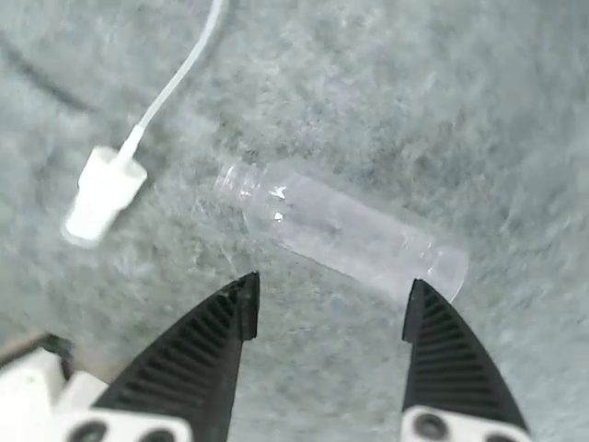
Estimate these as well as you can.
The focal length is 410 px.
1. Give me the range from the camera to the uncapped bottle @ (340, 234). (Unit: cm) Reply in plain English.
Roughly 21.3 cm.
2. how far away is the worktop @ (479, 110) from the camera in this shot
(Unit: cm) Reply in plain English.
It's roughly 20.5 cm from the lens.
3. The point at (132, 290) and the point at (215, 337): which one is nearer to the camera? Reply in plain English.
The point at (215, 337) is nearer the lens.
